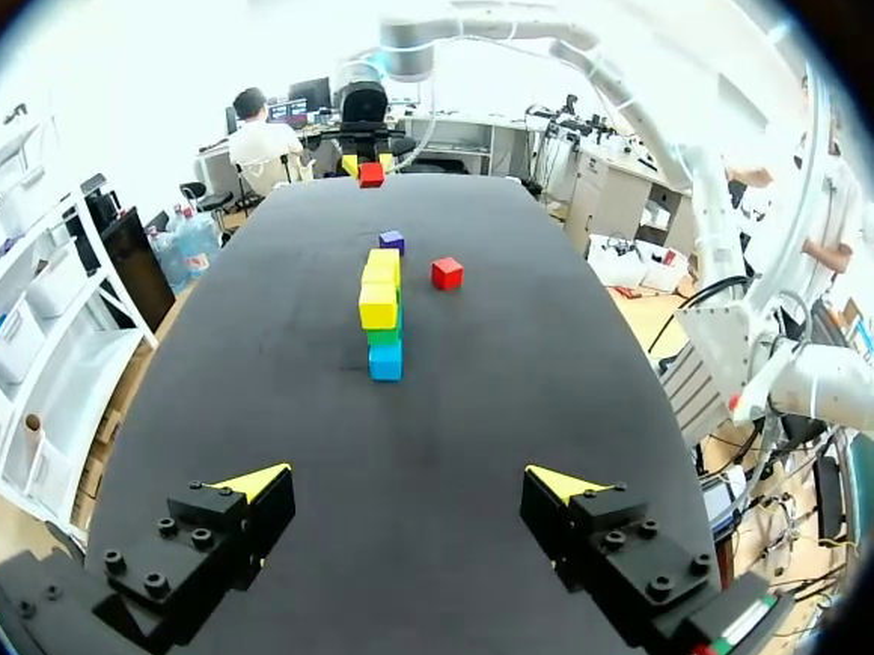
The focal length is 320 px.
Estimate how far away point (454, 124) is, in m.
2.283
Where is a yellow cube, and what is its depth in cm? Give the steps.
Pixel: (377, 298)
Edge pixels: (378, 283), (378, 329)
Apparent size = 329 - 283 = 46 px
Real size ≈ 4.2 cm
Distance from the camera = focal length × real size / apparent size = 320 × 4.2 / 46 = 29.2 cm
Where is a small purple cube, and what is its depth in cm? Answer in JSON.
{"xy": [389, 238], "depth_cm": 46.2}
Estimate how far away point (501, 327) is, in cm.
38.0
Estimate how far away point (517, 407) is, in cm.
30.5
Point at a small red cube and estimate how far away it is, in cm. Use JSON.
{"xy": [446, 271], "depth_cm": 40.7}
